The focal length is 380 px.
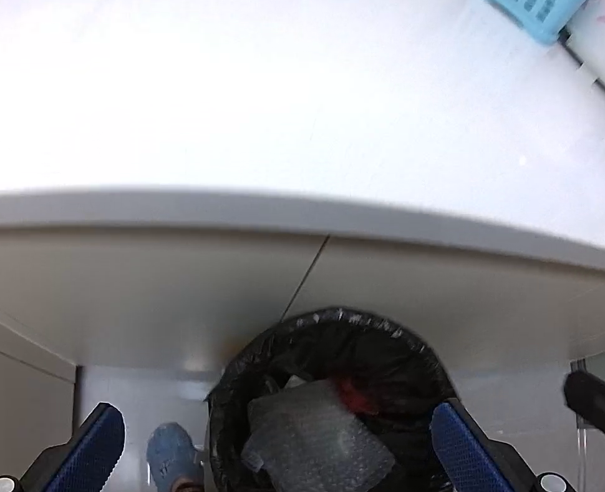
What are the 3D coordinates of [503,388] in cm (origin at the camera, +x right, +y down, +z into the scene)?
(66.9, 43.8, 107.5)

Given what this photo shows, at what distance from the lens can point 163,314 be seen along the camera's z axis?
0.439m

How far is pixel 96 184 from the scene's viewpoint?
0.184 meters

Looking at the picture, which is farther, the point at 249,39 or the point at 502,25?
the point at 502,25

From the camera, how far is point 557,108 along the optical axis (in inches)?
13.76

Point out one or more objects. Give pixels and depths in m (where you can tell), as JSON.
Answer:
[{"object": "black liner", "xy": [428, 358], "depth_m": 0.404}, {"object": "white counter", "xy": [218, 80], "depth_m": 0.235}, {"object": "red net scrap", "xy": [357, 395]}]

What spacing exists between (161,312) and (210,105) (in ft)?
0.952

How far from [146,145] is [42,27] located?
202 millimetres

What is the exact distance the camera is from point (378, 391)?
487mm

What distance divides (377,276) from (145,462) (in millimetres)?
798

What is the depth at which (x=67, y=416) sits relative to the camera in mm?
674

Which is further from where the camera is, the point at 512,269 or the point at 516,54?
the point at 516,54

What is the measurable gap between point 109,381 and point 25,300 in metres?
0.570

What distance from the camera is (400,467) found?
1.349ft

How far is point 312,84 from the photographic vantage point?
0.822 feet

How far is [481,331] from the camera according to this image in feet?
1.874

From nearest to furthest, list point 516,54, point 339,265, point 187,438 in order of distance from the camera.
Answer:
point 339,265 → point 516,54 → point 187,438

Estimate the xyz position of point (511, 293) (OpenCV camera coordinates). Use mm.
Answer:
(250, 48, 407)
